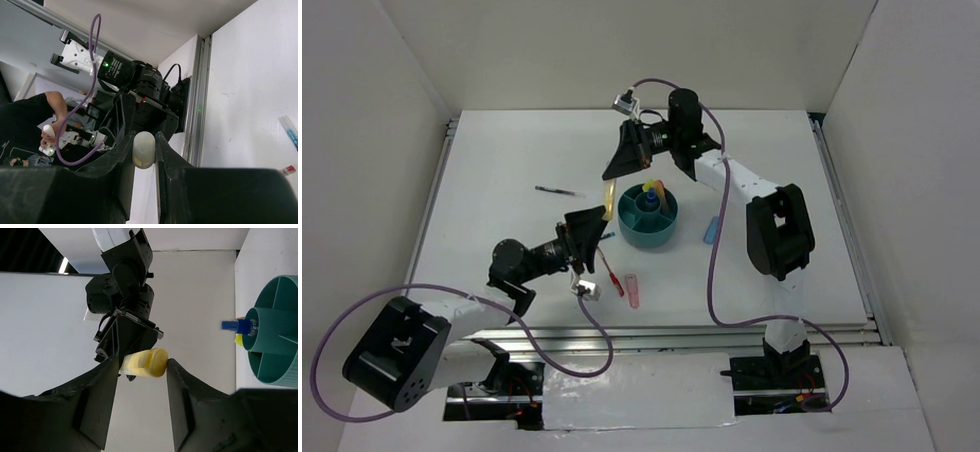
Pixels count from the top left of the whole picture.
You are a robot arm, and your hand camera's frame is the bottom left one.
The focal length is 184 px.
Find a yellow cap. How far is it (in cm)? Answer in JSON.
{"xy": [149, 363], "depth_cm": 14.1}
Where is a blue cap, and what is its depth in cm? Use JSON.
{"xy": [234, 326], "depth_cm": 26.7}
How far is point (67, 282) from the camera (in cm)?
92.7
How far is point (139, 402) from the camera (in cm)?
65.4
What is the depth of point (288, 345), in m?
0.230
